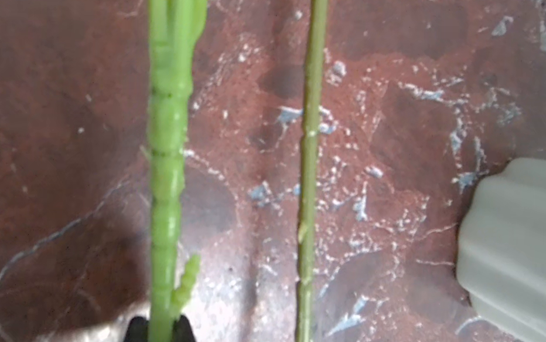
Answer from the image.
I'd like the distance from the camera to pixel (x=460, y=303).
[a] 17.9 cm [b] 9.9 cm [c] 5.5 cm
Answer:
[a] 17.9 cm
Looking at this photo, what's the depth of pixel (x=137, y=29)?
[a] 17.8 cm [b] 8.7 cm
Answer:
[b] 8.7 cm
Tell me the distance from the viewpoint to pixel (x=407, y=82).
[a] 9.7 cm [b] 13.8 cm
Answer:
[b] 13.8 cm
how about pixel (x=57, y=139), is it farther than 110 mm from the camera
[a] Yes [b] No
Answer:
[b] No
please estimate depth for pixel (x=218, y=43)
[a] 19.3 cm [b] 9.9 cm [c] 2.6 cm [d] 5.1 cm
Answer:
[b] 9.9 cm
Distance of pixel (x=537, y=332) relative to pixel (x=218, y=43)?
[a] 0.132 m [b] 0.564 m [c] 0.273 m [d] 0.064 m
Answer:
[a] 0.132 m
